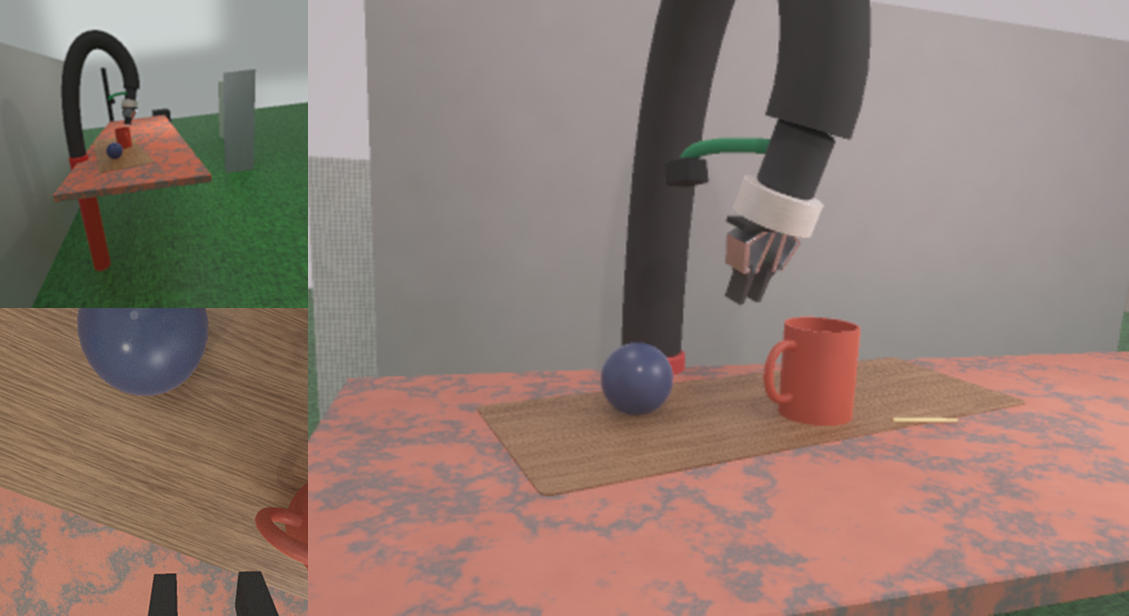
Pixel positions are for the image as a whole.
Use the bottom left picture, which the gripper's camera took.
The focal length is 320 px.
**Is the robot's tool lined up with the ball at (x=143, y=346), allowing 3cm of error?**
No.

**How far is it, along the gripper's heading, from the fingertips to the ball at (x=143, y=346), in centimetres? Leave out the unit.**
8.7

